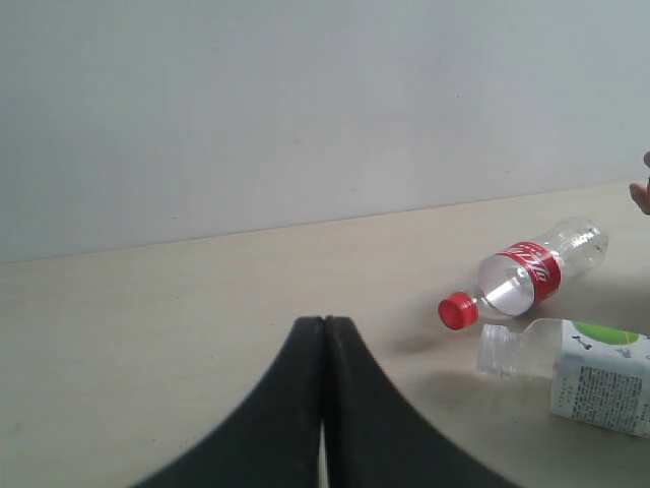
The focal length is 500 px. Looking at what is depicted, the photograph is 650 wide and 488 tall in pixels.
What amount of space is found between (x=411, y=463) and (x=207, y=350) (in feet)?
1.419

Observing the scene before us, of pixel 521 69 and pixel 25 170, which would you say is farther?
pixel 521 69

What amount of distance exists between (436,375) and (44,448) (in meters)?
0.308

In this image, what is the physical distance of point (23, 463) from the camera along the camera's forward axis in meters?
0.360

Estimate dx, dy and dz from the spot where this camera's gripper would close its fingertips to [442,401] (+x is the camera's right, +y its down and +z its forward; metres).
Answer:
(0.093, 0.110, 0.278)

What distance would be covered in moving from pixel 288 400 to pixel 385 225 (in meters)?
0.637

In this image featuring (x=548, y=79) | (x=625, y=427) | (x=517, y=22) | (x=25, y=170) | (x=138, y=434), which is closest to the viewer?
(x=625, y=427)

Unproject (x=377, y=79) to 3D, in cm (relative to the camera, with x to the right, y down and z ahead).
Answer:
(7.0, -18.3, 64.8)

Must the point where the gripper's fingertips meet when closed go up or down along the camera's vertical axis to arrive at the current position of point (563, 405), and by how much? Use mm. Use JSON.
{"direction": "down", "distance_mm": 101}

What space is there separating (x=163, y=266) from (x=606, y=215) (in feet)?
2.019

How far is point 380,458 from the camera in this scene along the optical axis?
0.211 ft

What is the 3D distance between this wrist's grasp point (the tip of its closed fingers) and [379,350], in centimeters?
35.1

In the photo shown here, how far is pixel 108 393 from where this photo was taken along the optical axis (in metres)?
0.423

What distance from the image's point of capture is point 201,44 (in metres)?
0.582

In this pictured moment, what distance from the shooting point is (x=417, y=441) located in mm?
69

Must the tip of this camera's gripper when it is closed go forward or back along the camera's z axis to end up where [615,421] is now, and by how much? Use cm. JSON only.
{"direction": "forward", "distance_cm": 22.9}

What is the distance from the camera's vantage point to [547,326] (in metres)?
0.452

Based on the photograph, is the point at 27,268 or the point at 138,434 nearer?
the point at 138,434

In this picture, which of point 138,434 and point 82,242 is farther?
point 82,242

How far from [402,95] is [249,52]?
0.208 m

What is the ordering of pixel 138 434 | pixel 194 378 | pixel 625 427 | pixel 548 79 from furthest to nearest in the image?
pixel 548 79 > pixel 194 378 > pixel 138 434 > pixel 625 427

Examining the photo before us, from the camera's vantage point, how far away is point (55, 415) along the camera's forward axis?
1.319 ft

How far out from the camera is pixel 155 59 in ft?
1.901

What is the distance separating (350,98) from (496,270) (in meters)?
0.300

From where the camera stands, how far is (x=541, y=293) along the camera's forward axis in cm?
47.5

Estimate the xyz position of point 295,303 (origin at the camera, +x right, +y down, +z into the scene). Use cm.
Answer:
(-3.0, 8.7, 53.4)

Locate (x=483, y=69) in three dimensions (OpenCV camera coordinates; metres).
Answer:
(0.216, -0.204, 0.675)
